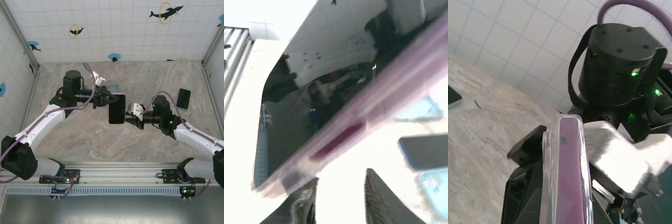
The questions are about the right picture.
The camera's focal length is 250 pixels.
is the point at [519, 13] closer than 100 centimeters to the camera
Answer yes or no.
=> Yes.
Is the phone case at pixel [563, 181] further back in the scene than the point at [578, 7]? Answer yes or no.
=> No.
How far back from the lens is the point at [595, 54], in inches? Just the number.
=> 8.3
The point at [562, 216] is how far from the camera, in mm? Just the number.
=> 70
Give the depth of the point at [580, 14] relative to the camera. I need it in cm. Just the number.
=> 65.8
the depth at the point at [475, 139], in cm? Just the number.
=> 49.9
